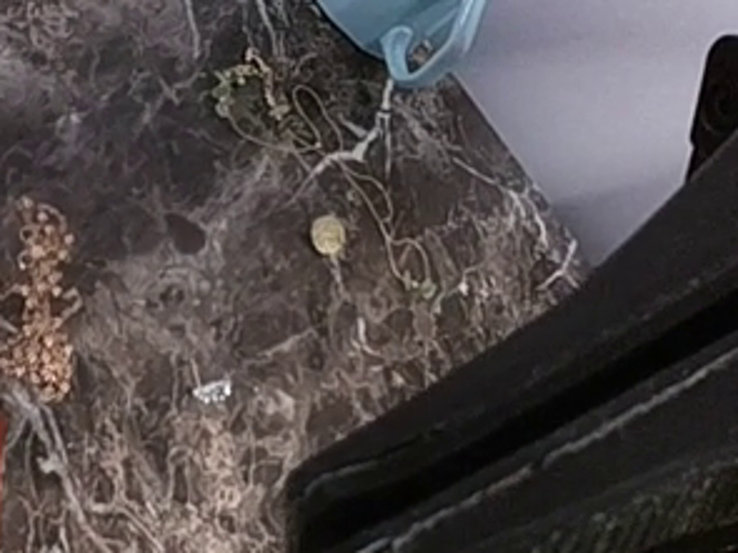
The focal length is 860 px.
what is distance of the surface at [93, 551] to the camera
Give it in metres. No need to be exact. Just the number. 0.21
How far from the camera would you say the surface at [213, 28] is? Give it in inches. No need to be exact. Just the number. 14
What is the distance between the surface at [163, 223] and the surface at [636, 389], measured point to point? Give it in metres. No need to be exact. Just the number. 0.23
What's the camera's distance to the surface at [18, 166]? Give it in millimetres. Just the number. 250
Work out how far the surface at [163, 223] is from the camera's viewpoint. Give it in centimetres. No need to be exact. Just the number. 29
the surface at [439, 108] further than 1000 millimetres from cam No
